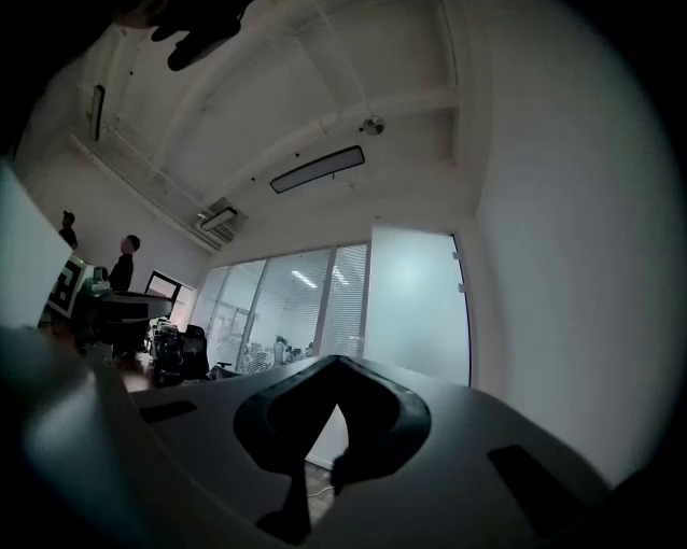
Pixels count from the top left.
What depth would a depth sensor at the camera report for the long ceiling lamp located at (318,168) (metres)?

1.55 m

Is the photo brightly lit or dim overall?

The photo is dim overall, with very dark edges and corners.

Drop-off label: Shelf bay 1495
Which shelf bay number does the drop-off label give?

The label gives shelf bay 1495.

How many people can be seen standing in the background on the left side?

Two people

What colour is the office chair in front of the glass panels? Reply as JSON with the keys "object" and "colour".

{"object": "office chair", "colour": "black"}

